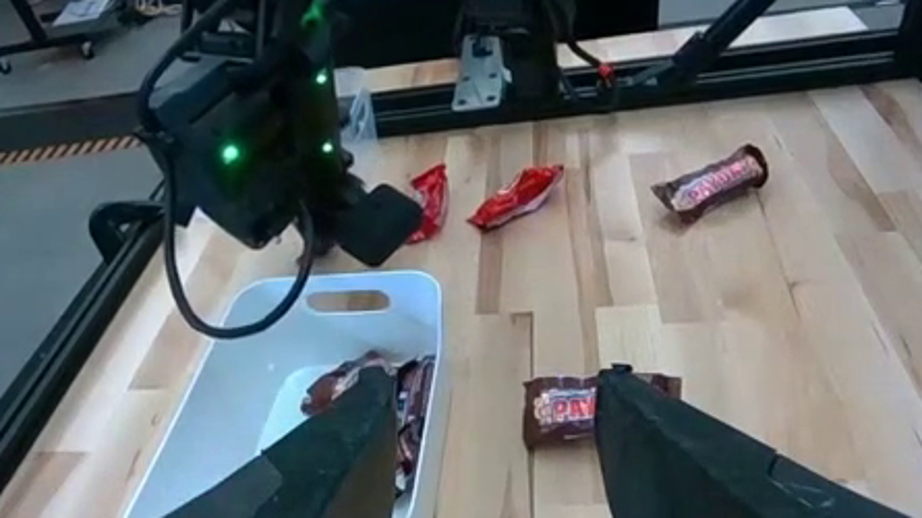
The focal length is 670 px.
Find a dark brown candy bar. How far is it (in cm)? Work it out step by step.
Location: (690, 193)
Opposite edges: (666, 206), (765, 163)
Span in pixels = √((765 − 666)² + (206 − 163)²) = 108 px
True span ≈ 8.8 cm
Depth = focal length × true span / span in pixels = 670 × 8.8 / 108 = 54.6 cm
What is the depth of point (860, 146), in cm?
56.1
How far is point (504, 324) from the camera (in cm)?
48.4
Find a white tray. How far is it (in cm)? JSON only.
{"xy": [239, 411], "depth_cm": 42.5}
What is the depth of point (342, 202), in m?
0.494
